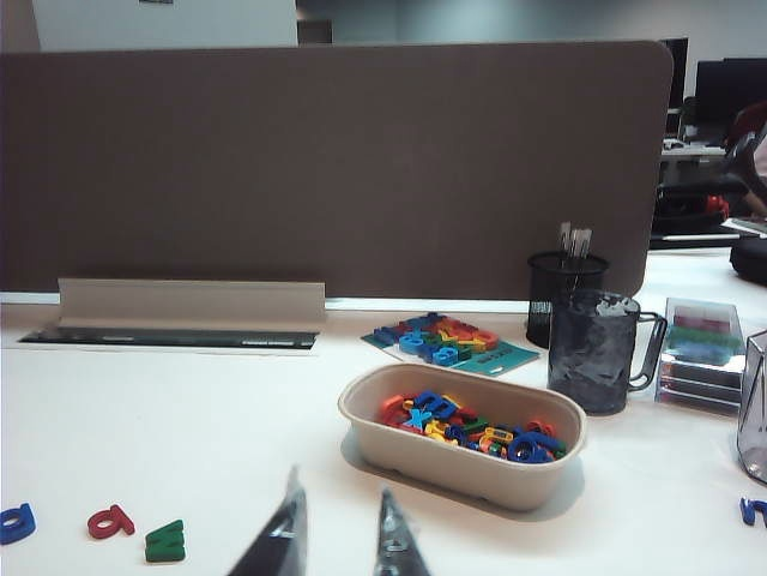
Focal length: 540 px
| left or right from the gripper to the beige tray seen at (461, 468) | right |
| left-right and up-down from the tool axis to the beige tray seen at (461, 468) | 5.4 cm to the right, 22.4 cm down |
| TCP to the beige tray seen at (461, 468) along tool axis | 19.6 cm |
